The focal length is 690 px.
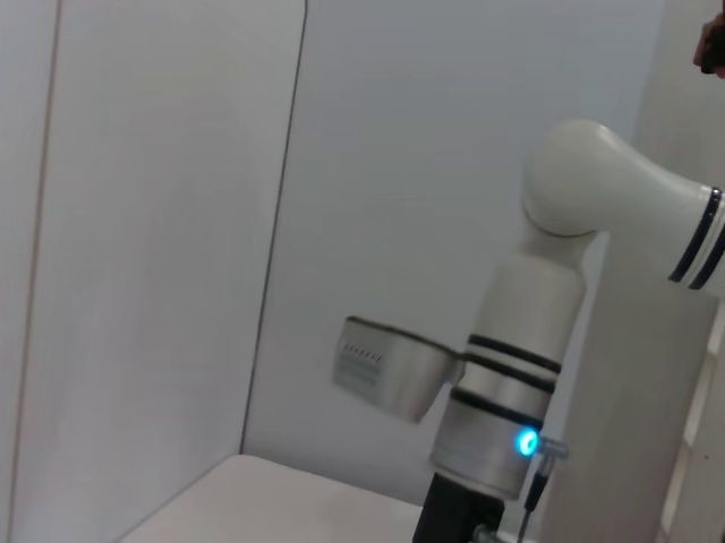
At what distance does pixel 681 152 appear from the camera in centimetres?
176.3

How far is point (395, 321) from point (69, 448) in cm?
41.0

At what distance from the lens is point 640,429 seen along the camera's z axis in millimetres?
1778

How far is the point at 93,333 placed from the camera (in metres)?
0.565

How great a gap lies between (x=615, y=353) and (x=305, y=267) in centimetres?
117.9

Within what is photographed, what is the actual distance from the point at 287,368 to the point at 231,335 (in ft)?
0.330

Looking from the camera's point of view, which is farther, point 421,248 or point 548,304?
point 421,248

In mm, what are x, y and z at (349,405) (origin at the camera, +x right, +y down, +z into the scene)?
(-7, 166, 874)

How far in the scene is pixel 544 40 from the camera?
0.782 meters

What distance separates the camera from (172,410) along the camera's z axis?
713 mm

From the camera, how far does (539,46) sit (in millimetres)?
783

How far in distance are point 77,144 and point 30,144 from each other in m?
0.047

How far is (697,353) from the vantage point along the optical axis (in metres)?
1.736

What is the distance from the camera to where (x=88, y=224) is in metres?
0.532

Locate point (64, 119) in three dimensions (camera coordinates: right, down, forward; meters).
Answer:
(-0.203, -0.109, 0.485)

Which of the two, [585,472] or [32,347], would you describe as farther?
[585,472]

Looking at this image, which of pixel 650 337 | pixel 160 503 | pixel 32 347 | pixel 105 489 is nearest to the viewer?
pixel 32 347

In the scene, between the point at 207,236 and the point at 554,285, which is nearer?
the point at 554,285

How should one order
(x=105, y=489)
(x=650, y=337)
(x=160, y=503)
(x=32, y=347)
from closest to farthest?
(x=32, y=347) → (x=105, y=489) → (x=160, y=503) → (x=650, y=337)

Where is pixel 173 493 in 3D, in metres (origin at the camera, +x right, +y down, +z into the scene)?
(-0.196, 0.238, 0.753)

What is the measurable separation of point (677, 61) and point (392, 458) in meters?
1.375

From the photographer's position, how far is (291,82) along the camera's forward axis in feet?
2.691

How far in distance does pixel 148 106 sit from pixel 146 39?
5.3cm
